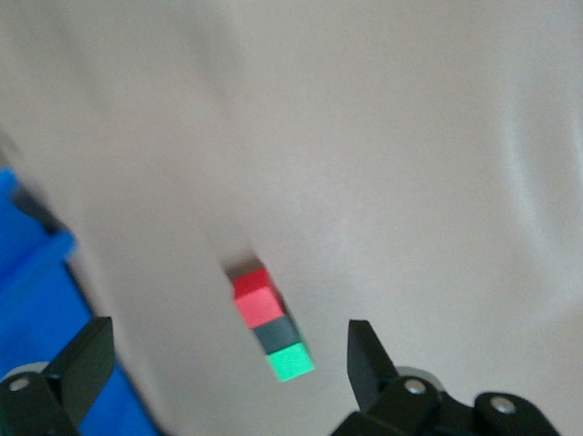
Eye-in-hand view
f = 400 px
Should the end effector go left or right so it's aligned with the green cube? right
My hand camera: how far up or down to the green cube from my aim? Round it. down: 11 cm
What forward advance puts the fingertips level with the green cube? Round it. approx. 19 cm
